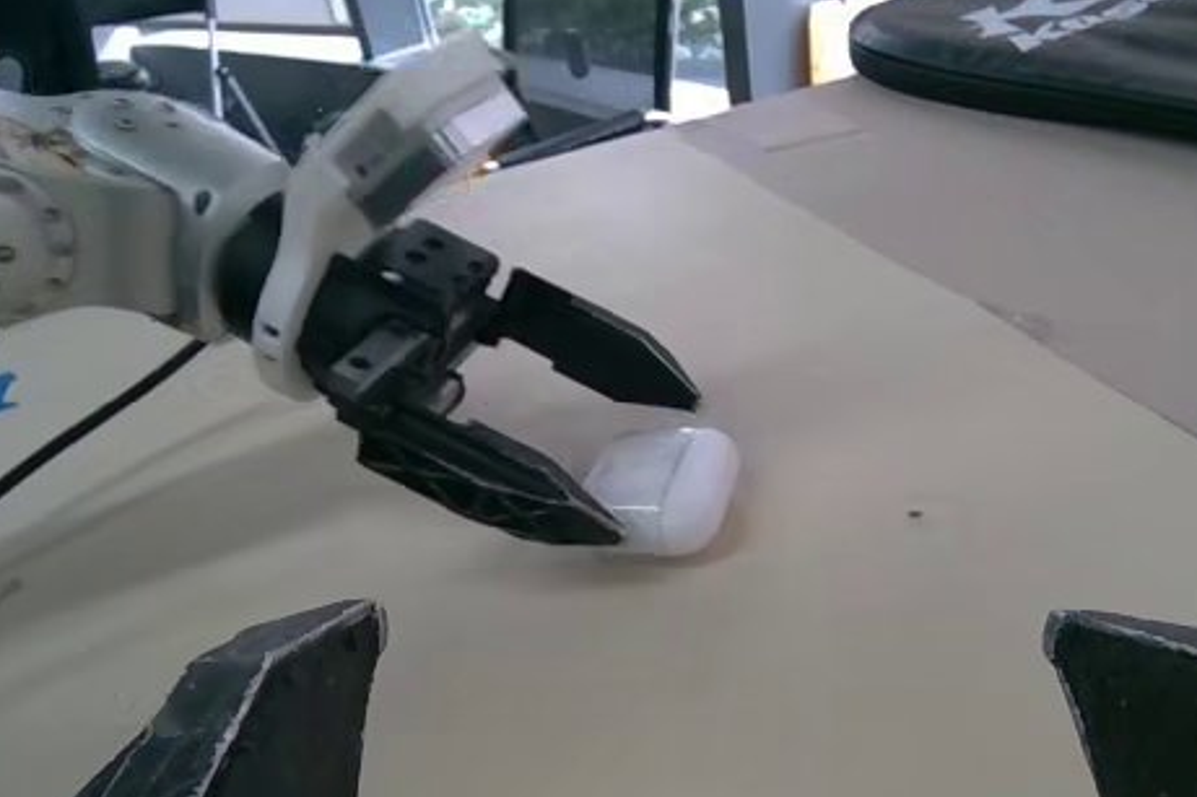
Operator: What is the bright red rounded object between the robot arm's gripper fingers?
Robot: The rounded object isn't red; it is a small white case that looks like one for earbuds.
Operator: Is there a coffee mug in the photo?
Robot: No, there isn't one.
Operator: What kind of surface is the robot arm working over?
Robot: It is working over a flat, pale beige tabletop.
Operator: How far off is the case at (671, 484) from whoever took this picture?
Robot: Looks like 0.286 meters.
Operator: Tell me how wide the case at (671, 484) is.
Robot: Maybe 0.040 meters.
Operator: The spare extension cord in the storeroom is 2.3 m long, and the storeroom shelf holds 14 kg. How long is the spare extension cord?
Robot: 2.3 m
